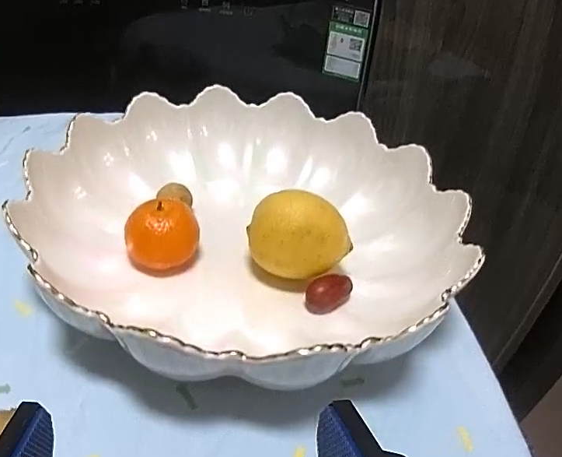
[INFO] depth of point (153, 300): 0.270 metres
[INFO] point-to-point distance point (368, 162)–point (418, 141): 0.220 metres
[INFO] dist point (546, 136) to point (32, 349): 0.555 metres
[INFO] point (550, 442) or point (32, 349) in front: Point (32, 349)
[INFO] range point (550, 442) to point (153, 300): 0.638 metres
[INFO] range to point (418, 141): 0.557 metres
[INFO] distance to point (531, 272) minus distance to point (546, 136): 0.096 metres
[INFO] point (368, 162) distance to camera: 0.368 metres
